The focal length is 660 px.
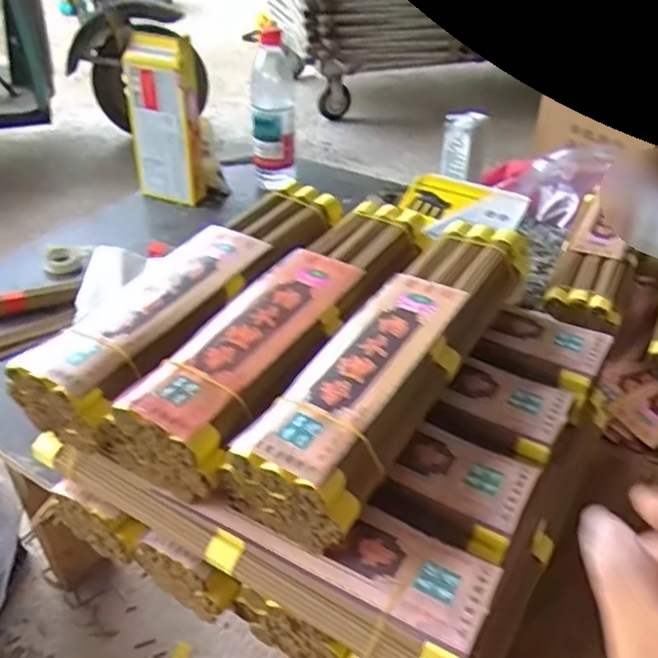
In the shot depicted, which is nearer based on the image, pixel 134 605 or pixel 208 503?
pixel 208 503

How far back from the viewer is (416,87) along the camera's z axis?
2.325 metres

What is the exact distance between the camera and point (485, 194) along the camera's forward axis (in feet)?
2.431

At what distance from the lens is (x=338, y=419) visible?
15.22 inches

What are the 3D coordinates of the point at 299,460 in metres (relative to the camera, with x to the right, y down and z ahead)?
(-0.016, 0.072, 0.361)

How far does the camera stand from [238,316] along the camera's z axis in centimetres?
47.7

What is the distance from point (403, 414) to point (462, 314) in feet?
0.340

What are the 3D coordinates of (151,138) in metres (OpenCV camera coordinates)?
(-0.243, -0.261, 0.912)

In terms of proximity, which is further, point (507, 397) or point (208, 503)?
point (507, 397)

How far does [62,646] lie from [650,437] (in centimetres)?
79.1

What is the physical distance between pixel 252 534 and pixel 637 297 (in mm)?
605

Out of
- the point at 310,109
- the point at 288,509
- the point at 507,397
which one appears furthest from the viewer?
the point at 310,109

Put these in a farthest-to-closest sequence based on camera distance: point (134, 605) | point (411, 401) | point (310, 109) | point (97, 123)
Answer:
point (310, 109) > point (97, 123) > point (134, 605) > point (411, 401)

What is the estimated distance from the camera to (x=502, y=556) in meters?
0.402

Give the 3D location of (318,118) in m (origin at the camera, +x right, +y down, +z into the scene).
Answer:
(-0.041, -0.810, 2.558)

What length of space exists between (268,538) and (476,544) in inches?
5.04

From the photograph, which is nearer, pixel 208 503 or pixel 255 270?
pixel 208 503

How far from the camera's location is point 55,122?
207.8 cm

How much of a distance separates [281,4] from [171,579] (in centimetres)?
263.4

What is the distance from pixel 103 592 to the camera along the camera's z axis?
96.2 centimetres

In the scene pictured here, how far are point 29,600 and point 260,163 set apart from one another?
0.721 meters

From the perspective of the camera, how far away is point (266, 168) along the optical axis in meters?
0.971

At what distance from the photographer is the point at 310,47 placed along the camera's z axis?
7.202ft
